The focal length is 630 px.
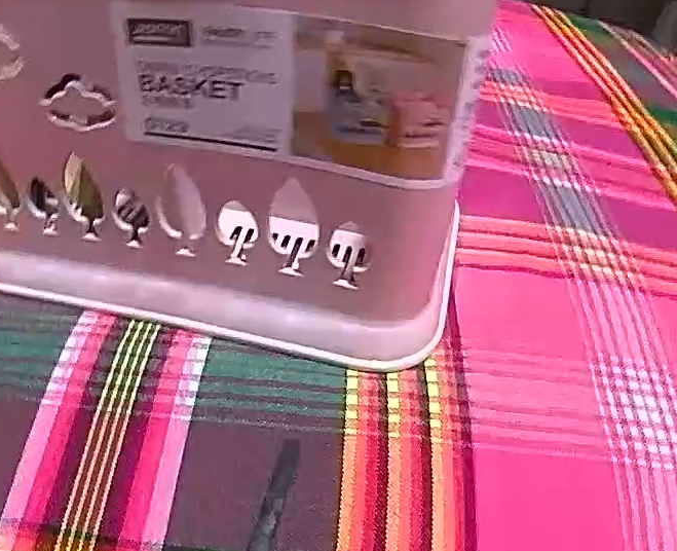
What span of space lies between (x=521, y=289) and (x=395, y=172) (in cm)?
8.0

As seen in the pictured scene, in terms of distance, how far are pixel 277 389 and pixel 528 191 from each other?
13.7cm

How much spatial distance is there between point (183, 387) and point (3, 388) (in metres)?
0.049

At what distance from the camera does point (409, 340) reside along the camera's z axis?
0.536ft

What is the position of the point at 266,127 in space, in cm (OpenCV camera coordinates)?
(-1.4, -3.1, 13.0)

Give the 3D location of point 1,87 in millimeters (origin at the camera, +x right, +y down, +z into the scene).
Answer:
(-78, -50, 134)

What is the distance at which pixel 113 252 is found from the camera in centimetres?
16.4

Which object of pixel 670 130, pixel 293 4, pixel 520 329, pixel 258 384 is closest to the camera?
pixel 293 4

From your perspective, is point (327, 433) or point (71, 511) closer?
point (71, 511)

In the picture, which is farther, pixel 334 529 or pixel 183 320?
pixel 183 320

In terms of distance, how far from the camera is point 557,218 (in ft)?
0.743

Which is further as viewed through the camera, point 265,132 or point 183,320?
point 183,320

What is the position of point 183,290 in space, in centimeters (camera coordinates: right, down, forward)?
(-4.1, 0.4, 16.5)

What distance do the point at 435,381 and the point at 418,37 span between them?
0.285 feet

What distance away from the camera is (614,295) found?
196mm

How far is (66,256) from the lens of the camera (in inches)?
6.63

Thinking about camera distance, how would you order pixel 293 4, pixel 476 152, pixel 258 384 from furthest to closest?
1. pixel 476 152
2. pixel 258 384
3. pixel 293 4

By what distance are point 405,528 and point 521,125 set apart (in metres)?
0.212

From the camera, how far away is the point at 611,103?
12.92 inches

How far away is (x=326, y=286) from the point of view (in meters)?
0.156

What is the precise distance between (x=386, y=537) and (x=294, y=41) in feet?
0.334

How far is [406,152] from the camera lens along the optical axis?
0.127 m

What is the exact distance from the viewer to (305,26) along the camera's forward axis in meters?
0.113
